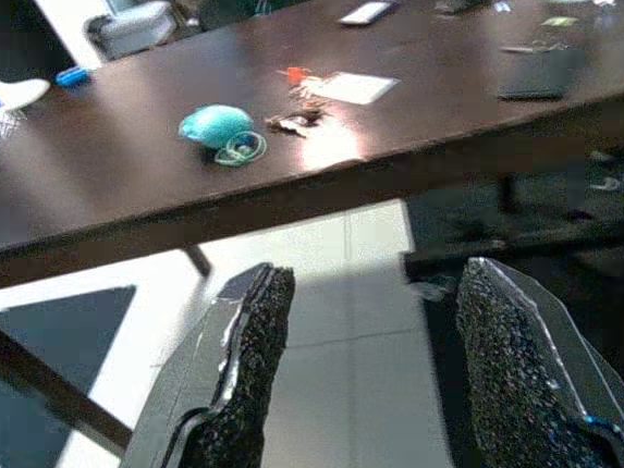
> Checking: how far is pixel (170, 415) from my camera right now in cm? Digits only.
6.8
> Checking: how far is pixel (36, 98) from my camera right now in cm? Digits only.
96.2
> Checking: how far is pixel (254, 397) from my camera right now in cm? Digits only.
7.7
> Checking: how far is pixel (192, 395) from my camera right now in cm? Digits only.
6.9
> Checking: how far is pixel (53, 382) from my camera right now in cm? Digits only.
80.1
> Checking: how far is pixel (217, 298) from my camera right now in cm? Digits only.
9.3
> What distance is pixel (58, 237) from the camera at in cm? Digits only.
51.3
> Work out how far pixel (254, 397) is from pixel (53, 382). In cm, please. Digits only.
88.5
